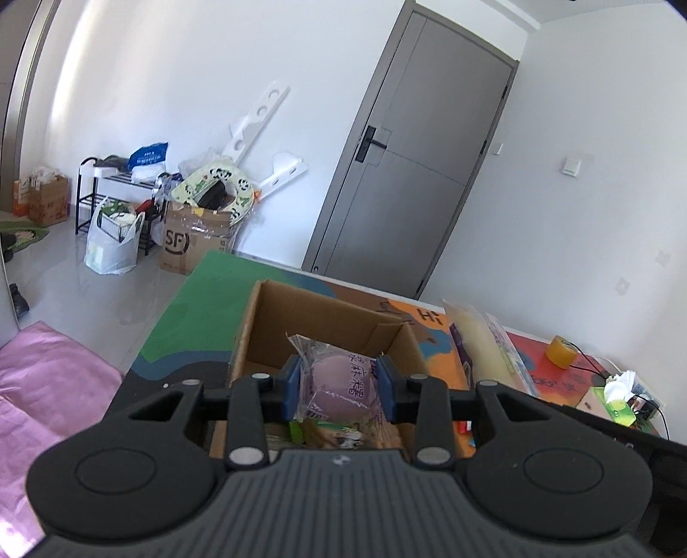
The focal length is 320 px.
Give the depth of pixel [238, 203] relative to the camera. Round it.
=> approximately 1.5 m
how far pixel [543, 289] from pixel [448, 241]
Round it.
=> approximately 0.9 m
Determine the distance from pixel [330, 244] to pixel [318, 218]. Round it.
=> approximately 0.2 m
